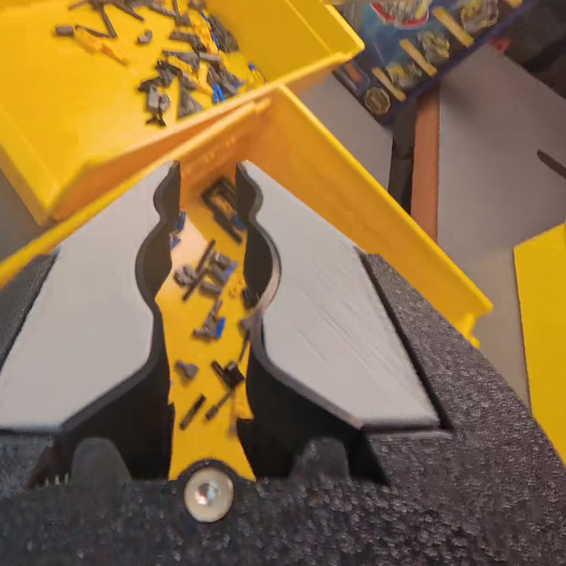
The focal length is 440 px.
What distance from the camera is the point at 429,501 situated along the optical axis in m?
0.064

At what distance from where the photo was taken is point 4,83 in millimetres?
279

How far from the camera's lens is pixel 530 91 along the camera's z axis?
0.608 metres

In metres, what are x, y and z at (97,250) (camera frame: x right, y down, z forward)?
(-0.040, -0.008, 0.090)

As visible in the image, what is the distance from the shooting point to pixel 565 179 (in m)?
0.565

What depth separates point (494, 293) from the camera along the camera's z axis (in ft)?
1.348

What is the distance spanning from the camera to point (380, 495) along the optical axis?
0.059m

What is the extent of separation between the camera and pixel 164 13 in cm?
38.2

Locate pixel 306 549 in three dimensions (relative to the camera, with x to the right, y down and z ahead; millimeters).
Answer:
(1, 27, 54)

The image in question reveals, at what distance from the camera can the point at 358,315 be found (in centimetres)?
8.5

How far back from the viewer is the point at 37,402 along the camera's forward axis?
0.064 metres

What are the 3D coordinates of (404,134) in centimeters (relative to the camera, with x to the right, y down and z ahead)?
(14.0, -18.5, 53.8)
